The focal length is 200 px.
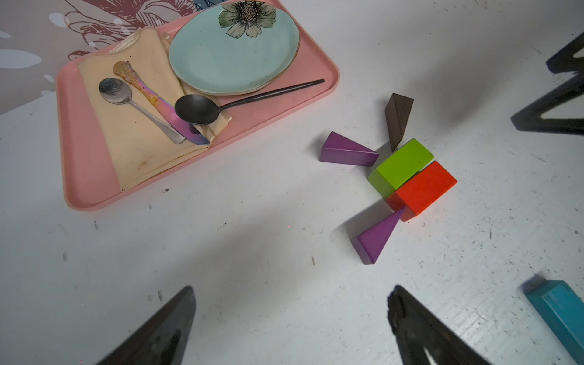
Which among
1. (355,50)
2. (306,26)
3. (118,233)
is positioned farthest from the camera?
(306,26)

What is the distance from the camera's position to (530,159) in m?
0.246

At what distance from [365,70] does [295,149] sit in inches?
6.62

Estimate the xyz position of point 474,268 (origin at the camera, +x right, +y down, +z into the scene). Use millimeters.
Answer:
(183, 84, 204)

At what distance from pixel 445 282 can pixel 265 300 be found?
0.178 m

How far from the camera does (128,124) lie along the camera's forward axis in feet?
0.924

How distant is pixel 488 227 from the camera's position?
21.9 centimetres

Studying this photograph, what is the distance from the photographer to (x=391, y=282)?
0.203 metres

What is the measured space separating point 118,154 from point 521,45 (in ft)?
1.961

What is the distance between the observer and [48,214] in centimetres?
24.7

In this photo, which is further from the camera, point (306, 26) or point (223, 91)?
point (306, 26)

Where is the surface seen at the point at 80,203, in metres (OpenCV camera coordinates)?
(-0.251, 0.028, 0.244)

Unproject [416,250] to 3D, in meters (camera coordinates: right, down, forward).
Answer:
(0.130, 0.070, 0.213)

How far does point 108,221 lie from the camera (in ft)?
0.787

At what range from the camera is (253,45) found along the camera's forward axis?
0.330m

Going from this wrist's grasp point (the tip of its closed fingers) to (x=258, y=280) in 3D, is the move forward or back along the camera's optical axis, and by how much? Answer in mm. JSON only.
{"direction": "forward", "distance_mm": 114}

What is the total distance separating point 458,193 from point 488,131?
10.0 centimetres

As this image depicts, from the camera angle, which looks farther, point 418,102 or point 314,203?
point 418,102

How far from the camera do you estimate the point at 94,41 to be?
33.0 centimetres

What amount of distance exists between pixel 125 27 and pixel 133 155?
24.3 cm

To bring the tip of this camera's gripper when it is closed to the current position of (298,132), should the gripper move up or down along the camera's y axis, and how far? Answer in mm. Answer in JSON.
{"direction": "up", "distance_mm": 108}

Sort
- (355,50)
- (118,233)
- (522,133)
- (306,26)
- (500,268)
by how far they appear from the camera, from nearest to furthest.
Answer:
(500,268) < (118,233) < (522,133) < (355,50) < (306,26)

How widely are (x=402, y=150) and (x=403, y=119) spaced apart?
41mm

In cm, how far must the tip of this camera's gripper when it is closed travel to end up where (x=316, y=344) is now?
13.1

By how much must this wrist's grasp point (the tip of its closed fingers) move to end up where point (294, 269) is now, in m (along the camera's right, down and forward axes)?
(0.004, 0.037, 0.116)

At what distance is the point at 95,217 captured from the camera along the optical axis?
24.3cm

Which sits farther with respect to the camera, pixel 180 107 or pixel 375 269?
pixel 180 107
